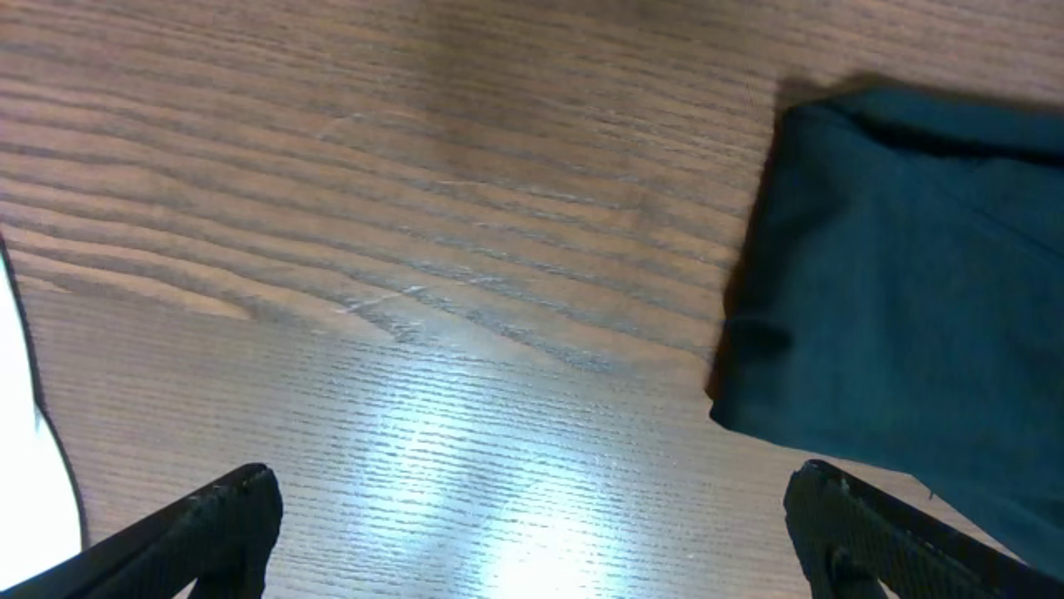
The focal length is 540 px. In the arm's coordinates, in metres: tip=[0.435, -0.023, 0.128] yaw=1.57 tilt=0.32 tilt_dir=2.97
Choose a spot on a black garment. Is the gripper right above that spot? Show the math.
Black garment: pixel (891, 356)
Spot straight below the gripper: (515, 332)
Error right in the image: about 0.165 m
Error up in the image: about -0.009 m
Image right, in the arm's axes = (cos(yaw), sin(yaw)) = (cos(1.57), sin(1.57)) = (0.001, 1.000)
Image up, in the arm's axes = (-sin(yaw), cos(yaw)) = (-1.000, 0.001)
Move = error right * image right + error up * image up = 0.165 * (0.001, 1.000) + (-0.009) * (-1.000, 0.001) = (0.009, 0.165) m
Target = tip + move = (0.435, -0.023) + (0.009, 0.165) = (0.444, 0.142) m
Distance to move = sqrt(0.009^2 + 0.165^2) = 0.165 m
Lined up (within 0.02 m)? 0.165 >= 0.02, so no
